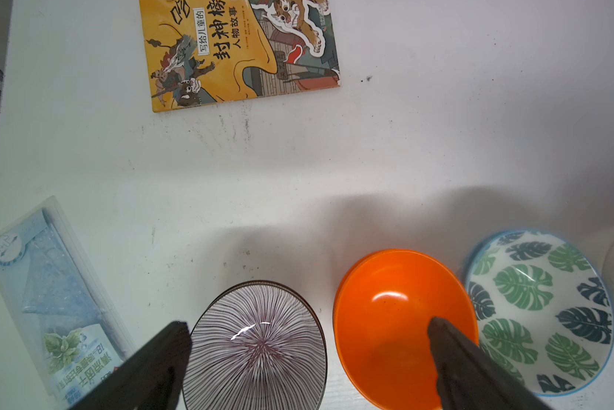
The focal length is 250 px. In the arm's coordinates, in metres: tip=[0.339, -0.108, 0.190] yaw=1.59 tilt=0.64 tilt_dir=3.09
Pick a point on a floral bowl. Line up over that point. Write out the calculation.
Floral bowl: pixel (534, 285)
Where the gripper would land: (301, 268)
Error right in the picture ≈ 0.231 m
Error up in the picture ≈ -0.012 m
Picture right, in the arm's axes = (cos(yaw), sin(yaw)) = (cos(1.59), sin(1.59)) = (-0.019, 1.000)
Picture up, in the arm's axes = (-sin(yaw), cos(yaw)) = (-1.000, -0.019)
Move = error right * picture right + error up * picture up = 0.231 * (-0.019, 1.000) + (-0.012) * (-1.000, -0.019) = (0.008, 0.231) m
Goal = tip + move = (0.339, -0.108) + (0.008, 0.231) = (0.347, 0.123) m
Distance to move = sqrt(0.008^2 + 0.231^2) = 0.231 m
Lined up already (within 0.02 m)? 0.231 >= 0.02, so no
